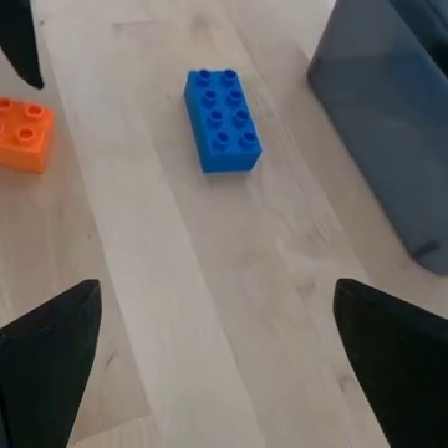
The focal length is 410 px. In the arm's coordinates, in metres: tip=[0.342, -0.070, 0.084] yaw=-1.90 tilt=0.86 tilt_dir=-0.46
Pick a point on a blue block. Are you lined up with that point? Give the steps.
Blue block: at (223, 130)
Going straight down, the gripper lands at: (171, 359)
Error right in the picture ≈ 0.026 m
Error up in the picture ≈ 0.124 m
Picture right, in the arm's axes = (cos(yaw), sin(yaw)) = (cos(-1.90), sin(-1.90)) = (-0.323, -0.946)
Picture up, in the arm's axes = (-sin(yaw), cos(yaw)) = (0.946, -0.323)
Move = error right × picture right + error up × picture up = 0.026 × (-0.323, -0.946) + 0.124 × (0.946, -0.323) = (0.109, -0.065) m
Target = tip + move = (0.342, -0.070) + (0.109, -0.065) = (0.451, -0.135) m
Length of the move = √(0.109² + (-0.065)²) = 0.127 m
Lined up (within 0.02 m)? 0.127 ≥ 0.02, so no
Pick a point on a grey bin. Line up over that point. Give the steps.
Grey bin: at (444, 93)
Going straight down, the gripper lands at: (171, 359)
Error right in the picture ≈ 0.120 m
Error up in the picture ≈ 0.112 m
Picture right, in the arm's axes = (cos(yaw), sin(yaw)) = (cos(-1.90), sin(-1.90)) = (-0.323, -0.946)
Picture up, in the arm's axes = (-sin(yaw), cos(yaw)) = (0.946, -0.323)
Move = error right × picture right + error up × picture up = 0.120 × (-0.323, -0.946) + 0.112 × (0.946, -0.323) = (0.067, -0.150) m
Target = tip + move = (0.342, -0.070) + (0.067, -0.150) = (0.409, -0.220) m
Length of the move = √(0.067² + (-0.150)²) = 0.164 m
Lined up to begin with (within 0.02 m)? 0.164 ≥ 0.02, so no
